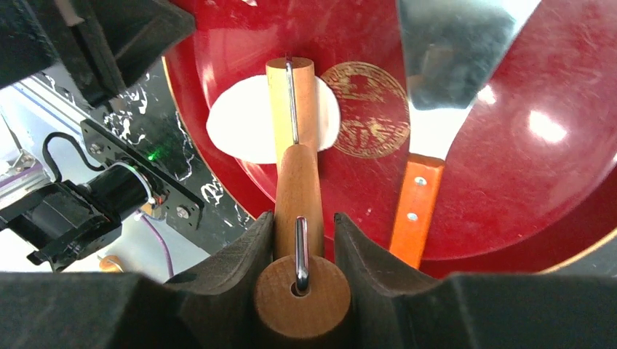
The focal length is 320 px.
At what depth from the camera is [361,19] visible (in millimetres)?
182

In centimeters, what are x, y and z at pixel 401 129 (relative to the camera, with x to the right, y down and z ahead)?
(6.2, -3.2, 21.0)

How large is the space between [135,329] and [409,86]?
0.188 m

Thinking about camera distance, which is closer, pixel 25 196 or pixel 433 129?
pixel 433 129

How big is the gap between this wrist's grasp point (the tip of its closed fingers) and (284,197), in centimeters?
1.1

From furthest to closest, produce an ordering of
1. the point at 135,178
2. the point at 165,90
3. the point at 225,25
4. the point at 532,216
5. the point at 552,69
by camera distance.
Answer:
1. the point at 135,178
2. the point at 165,90
3. the point at 225,25
4. the point at 532,216
5. the point at 552,69

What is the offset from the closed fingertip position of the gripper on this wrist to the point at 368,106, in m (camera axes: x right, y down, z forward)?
(0.048, -0.065, 0.062)

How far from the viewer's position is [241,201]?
304mm

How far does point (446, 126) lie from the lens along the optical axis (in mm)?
193

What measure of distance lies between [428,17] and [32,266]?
39.0cm

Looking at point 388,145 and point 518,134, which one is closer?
point 518,134

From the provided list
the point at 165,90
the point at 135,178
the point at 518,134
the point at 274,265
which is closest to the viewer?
the point at 274,265

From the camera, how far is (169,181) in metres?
0.398

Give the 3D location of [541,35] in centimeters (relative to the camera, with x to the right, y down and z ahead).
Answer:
(11.1, -6.8, 14.9)

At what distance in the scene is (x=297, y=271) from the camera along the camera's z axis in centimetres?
9.6

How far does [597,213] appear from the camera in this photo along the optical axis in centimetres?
17.1

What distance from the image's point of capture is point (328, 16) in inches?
7.47

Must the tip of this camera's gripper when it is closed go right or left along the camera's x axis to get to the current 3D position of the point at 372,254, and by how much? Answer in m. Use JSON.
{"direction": "right", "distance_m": 0.027}

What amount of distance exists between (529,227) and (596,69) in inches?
4.11

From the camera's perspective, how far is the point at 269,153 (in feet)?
0.871

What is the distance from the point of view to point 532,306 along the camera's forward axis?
3.2cm

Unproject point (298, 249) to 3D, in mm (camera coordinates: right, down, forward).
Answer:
(-3, 23, 102)

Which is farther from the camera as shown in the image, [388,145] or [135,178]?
[135,178]

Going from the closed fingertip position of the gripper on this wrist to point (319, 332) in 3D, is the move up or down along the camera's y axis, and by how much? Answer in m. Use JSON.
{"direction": "down", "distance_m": 0.023}

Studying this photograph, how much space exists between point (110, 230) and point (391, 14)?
1.167ft

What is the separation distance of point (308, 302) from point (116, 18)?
190 millimetres

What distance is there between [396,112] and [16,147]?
2.400 feet
